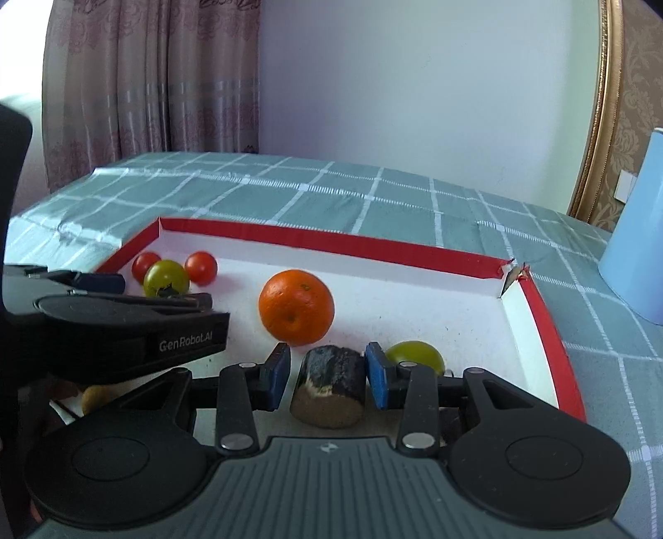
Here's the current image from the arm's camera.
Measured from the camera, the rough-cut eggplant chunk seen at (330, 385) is 4.5 in away.
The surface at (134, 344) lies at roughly 3.2 in from the camera.
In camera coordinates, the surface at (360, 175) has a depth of 18.9 in.
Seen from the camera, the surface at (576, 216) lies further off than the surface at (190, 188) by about 10.1 in.
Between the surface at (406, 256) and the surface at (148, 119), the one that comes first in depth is the surface at (406, 256).
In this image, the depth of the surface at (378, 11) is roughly 29.4 in.
